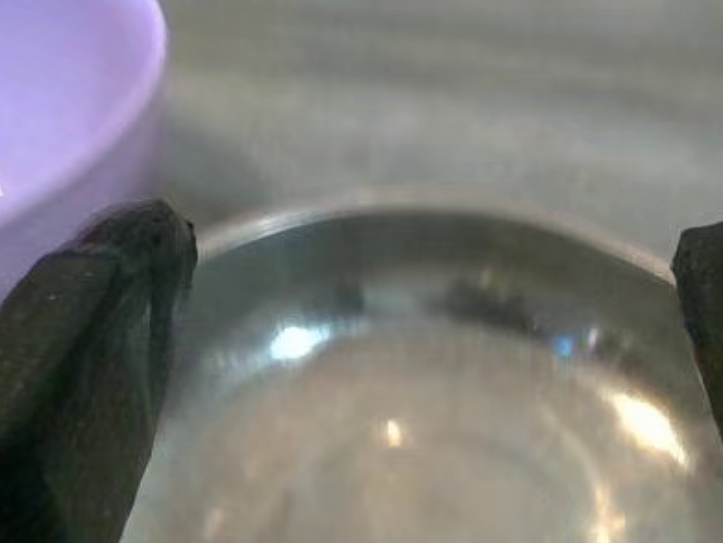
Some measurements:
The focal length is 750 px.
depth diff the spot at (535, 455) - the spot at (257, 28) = -11.2 cm
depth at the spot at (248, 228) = 15.9 cm
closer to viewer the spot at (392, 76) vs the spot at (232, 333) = the spot at (232, 333)
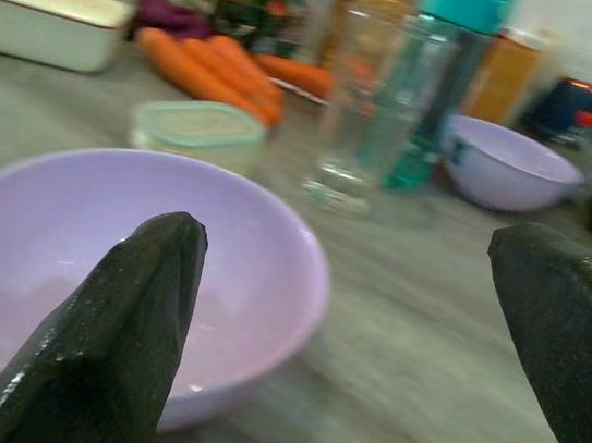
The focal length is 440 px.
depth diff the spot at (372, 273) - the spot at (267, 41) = -29.1 cm
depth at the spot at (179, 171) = 21.4 cm
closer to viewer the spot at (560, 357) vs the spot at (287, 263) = the spot at (560, 357)
